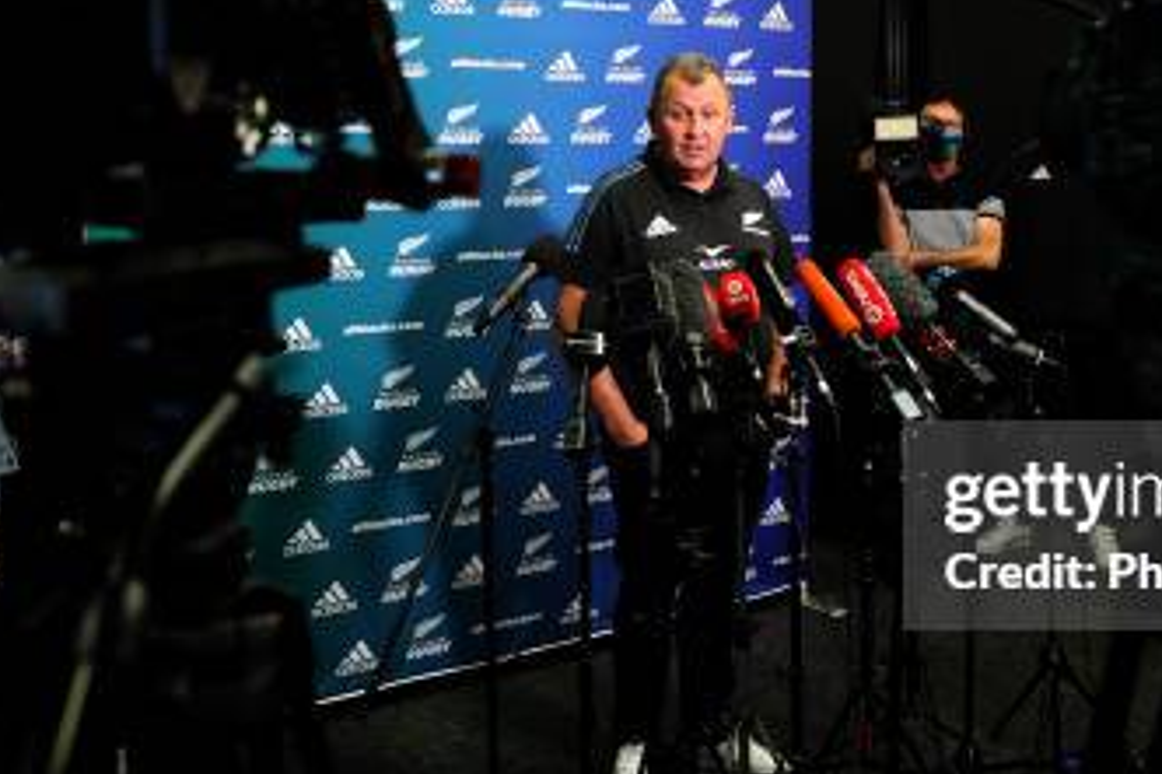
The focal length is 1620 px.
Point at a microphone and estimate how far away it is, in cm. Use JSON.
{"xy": [883, 323], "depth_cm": 282.1}
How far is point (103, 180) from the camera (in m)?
1.26
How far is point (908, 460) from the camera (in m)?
2.85
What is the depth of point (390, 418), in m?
4.08
